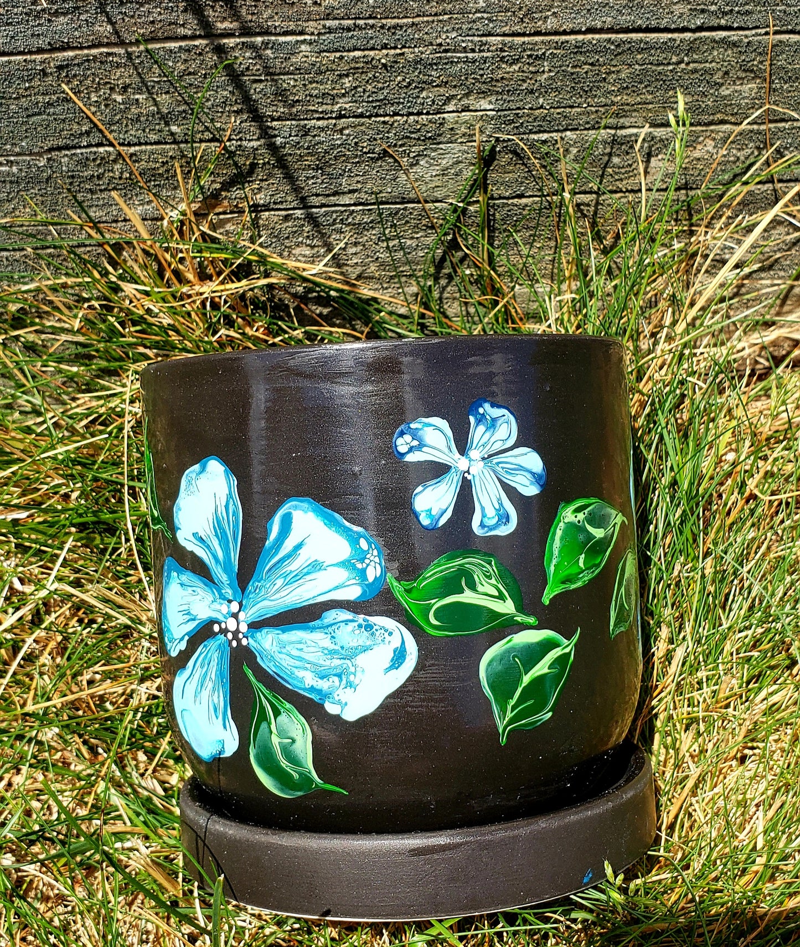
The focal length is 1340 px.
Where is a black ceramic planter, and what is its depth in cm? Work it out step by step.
Pixel: (402, 620)
Opposite edges: (365, 346), (440, 914)
Span in pixels = sqrt((440 - 365)^2 + (914 - 346)^2) = 573 px
Real span ≈ 14.3 cm
Depth = focal length * real span / span in pixels = 1340 * 14.3 / 573 = 33.4 cm
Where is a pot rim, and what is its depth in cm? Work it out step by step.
Pixel: (383, 344)
Opposite edges: (145, 366), (618, 340)
Span in pixels = sqrt((618 - 145)^2 + (366 - 340)^2) = 474 px
Real span ≈ 11.8 cm
Depth = focal length * real span / span in pixels = 1340 * 11.8 / 474 = 33.4 cm
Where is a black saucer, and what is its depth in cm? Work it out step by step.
Pixel: (427, 858)
Opposite edges: (192, 873), (650, 839)
Span in pixels = sqrt((650 - 192)^2 + (873 - 839)^2) = 459 px
Real span ≈ 11.6 cm
Depth = focal length * real span / span in pixels = 1340 * 11.6 / 459 = 33.9 cm
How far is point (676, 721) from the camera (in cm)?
41.2
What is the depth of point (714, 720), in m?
0.411
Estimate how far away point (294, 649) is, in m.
0.332
